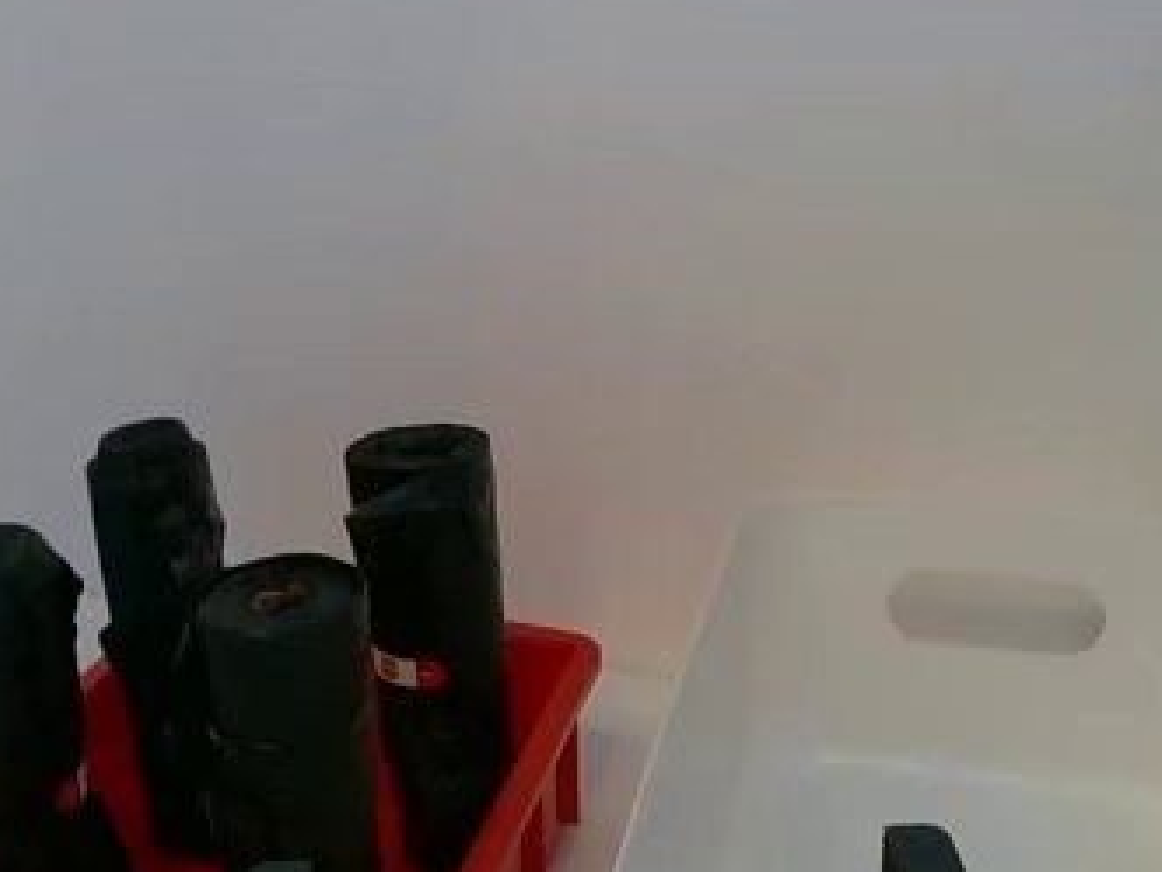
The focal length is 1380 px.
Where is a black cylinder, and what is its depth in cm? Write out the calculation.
Position in the image: (281, 621)
Endpoints: (220, 832), (377, 820)
Apparent size = sqrt((377 - 220)^2 + (832 - 820)^2) = 157 px
Real size: about 4.1 cm
Depth = focal length * real size / apparent size = 1380 * 4.1 / 157 = 36.0 cm
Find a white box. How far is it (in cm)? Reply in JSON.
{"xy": [1146, 744], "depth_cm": 51.7}
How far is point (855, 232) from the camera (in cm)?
52.7
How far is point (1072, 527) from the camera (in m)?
0.507
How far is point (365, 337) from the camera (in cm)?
60.3
